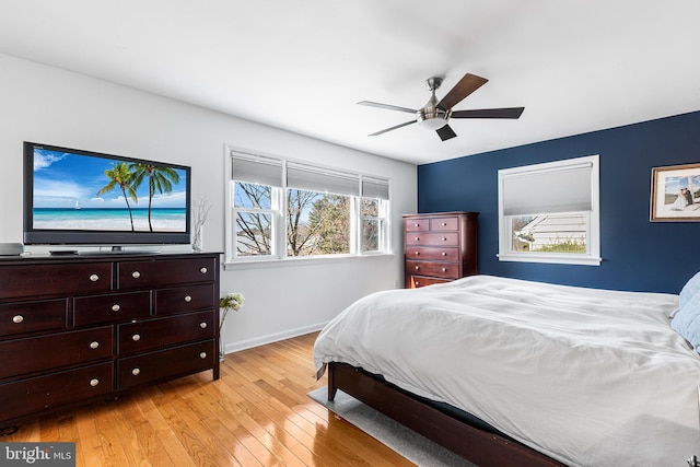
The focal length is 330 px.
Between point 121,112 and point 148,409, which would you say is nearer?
point 148,409

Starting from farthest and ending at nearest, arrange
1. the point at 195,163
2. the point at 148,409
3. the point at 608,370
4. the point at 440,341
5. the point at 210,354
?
1. the point at 195,163
2. the point at 210,354
3. the point at 148,409
4. the point at 440,341
5. the point at 608,370

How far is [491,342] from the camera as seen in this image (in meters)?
1.56

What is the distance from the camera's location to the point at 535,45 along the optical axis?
2109mm

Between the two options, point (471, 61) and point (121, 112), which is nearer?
point (471, 61)

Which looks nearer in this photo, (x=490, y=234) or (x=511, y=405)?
(x=511, y=405)

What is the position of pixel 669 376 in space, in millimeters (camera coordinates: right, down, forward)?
(1132, 507, 1152)

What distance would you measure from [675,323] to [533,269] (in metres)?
2.75

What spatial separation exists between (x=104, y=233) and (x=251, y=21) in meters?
1.81

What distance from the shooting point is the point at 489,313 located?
1.93 meters

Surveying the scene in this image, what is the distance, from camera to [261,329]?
361 cm

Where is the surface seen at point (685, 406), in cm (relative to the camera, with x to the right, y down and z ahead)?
(111, 57, 108)

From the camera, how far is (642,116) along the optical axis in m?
3.36

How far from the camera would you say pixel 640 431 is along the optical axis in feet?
3.65

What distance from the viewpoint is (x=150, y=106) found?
287 cm

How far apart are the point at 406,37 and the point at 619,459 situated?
2.28 m

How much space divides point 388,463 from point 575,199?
3809 mm

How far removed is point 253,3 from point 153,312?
7.00 ft

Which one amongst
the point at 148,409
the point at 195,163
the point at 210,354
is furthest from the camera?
the point at 195,163

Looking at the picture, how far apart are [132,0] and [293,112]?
1632 mm

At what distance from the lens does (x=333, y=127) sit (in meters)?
3.68

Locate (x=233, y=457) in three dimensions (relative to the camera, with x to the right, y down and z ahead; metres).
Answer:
(-0.63, 1.21, 1.76)

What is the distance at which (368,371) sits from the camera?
2.11 m
